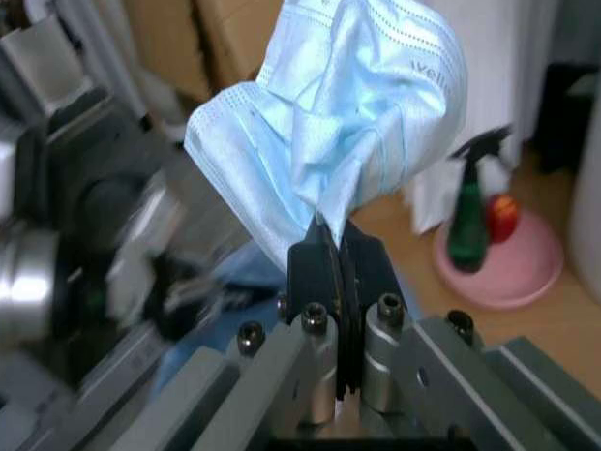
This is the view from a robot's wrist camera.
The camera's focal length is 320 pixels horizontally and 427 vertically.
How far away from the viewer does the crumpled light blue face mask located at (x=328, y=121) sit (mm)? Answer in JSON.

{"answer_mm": 134}

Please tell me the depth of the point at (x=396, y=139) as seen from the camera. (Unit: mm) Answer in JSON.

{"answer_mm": 130}

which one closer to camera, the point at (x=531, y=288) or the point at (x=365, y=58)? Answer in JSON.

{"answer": "point at (x=365, y=58)"}

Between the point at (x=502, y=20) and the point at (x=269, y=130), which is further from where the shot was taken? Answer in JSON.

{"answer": "point at (x=502, y=20)"}

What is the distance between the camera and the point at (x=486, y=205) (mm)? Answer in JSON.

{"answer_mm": 640}

